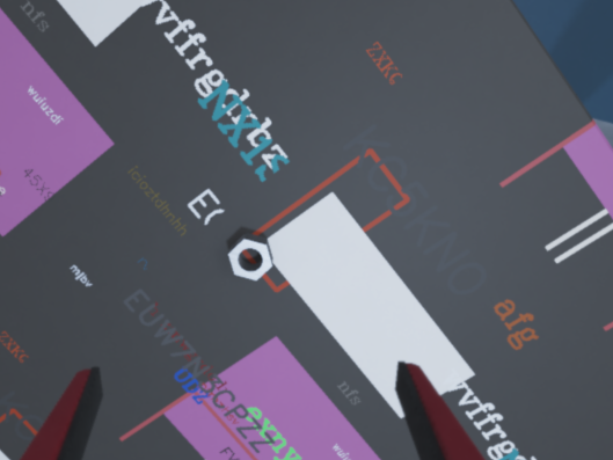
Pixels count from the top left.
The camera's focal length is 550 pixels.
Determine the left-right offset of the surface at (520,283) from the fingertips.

right: 18.1 centimeters

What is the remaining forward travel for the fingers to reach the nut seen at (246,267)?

22.8 centimeters

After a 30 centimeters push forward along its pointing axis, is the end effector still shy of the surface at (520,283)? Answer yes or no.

no

